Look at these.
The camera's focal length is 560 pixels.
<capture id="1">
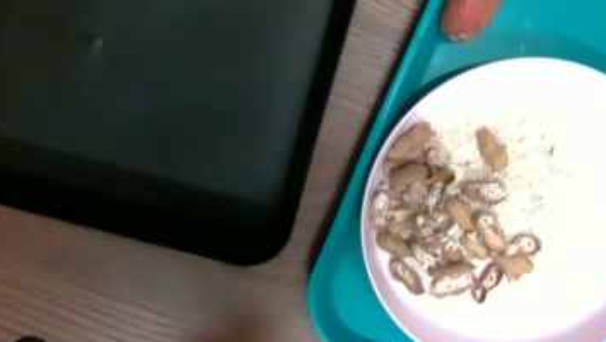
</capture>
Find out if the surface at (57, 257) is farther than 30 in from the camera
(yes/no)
no
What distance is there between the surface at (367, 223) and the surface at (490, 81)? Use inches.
4.2 in
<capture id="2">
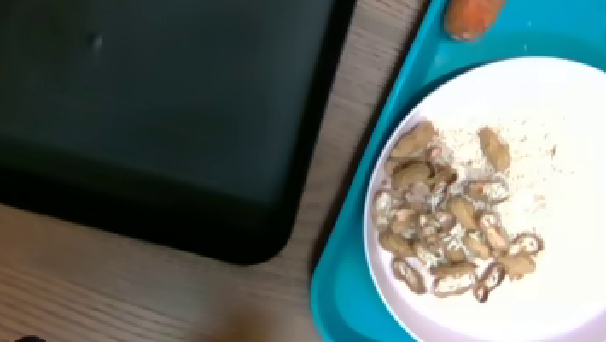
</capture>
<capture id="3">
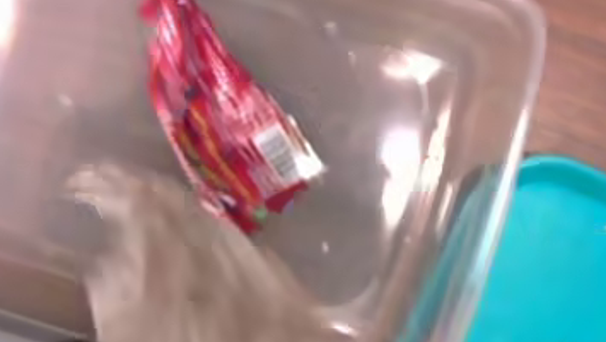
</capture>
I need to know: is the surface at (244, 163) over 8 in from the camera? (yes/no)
yes
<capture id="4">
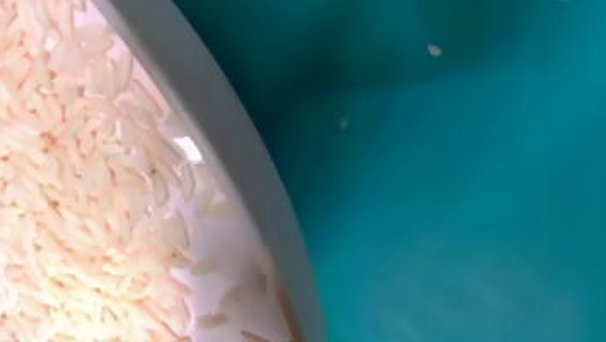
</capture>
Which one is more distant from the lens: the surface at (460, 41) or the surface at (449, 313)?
the surface at (449, 313)
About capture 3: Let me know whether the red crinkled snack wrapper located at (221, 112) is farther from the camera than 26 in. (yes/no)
no
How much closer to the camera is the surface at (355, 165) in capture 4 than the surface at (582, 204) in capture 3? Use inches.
5.8 in
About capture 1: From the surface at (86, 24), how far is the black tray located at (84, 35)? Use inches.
0.2 in
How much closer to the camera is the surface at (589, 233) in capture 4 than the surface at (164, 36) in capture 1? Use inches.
6.6 in
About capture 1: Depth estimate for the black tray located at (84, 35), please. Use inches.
12.3 in
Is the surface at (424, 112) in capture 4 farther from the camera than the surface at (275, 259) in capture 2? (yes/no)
no
